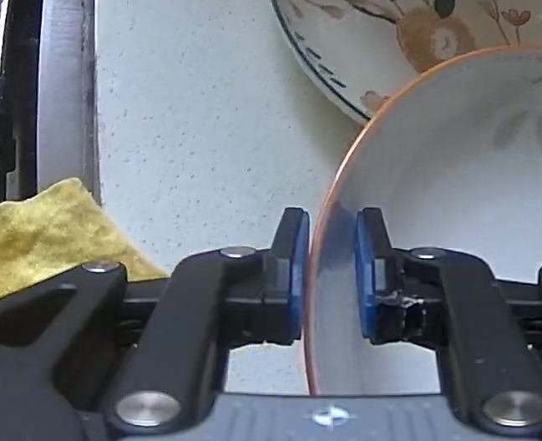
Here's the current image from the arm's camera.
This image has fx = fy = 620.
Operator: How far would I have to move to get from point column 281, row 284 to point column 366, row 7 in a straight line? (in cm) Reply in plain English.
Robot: Straight-line distance, point column 281, row 284 to point column 366, row 7: 23.8 cm.
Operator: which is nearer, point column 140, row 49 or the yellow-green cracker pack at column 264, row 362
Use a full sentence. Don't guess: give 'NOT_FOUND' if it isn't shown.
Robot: NOT_FOUND
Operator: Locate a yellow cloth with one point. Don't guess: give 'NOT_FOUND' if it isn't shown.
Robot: column 2, row 247
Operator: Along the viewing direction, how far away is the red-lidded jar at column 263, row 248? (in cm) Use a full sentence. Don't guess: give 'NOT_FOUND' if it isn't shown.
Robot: NOT_FOUND
